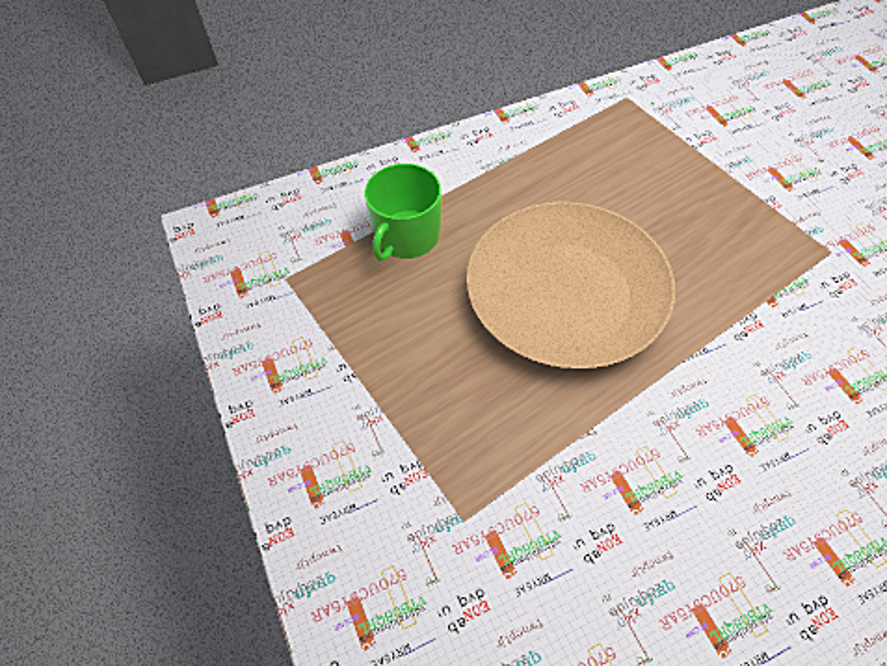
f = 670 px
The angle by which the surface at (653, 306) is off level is 34°.
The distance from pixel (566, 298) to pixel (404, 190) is 27.1 centimetres.
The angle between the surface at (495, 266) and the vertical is 58°.
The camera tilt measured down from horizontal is 57°.
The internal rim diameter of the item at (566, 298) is 25.6 centimetres.
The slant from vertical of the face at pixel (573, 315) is 90°.
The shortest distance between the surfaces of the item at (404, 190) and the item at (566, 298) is 5.9 centimetres.
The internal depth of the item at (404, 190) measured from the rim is 8.3 centimetres.
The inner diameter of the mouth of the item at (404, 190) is 9.4 centimetres.
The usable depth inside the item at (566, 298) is 3.2 centimetres.
